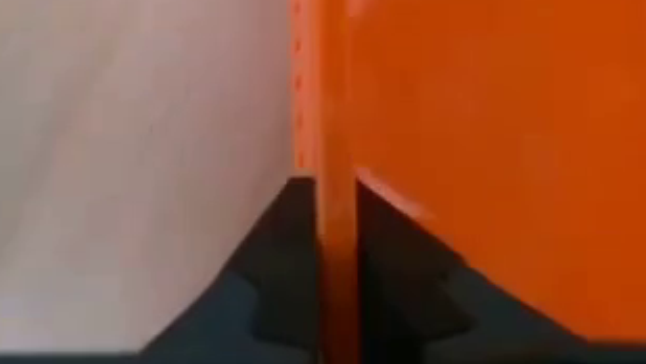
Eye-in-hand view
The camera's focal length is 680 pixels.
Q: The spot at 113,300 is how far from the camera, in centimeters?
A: 16.2
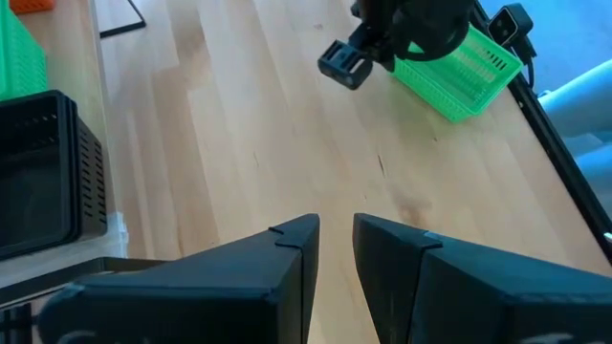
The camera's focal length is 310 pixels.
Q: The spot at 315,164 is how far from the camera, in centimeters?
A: 44.1
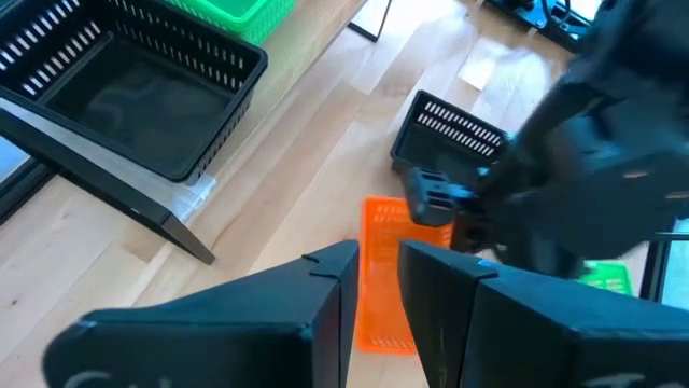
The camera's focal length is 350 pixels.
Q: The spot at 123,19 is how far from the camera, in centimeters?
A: 27.7
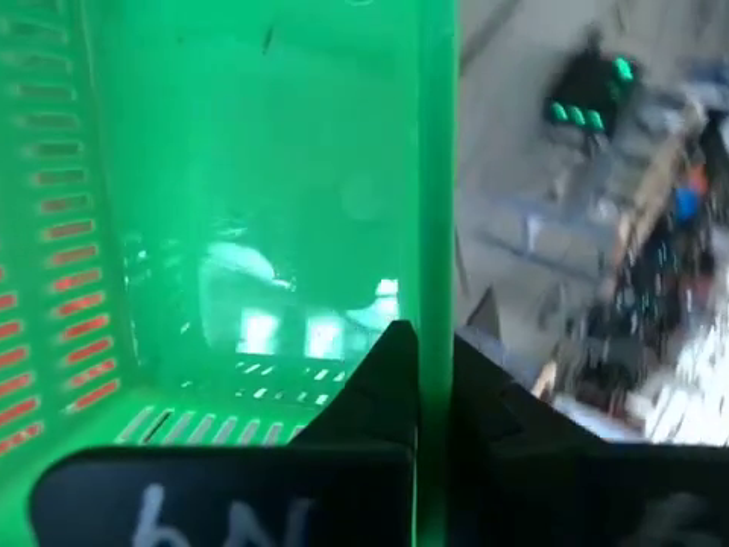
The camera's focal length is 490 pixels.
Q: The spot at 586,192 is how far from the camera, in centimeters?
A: 191.0
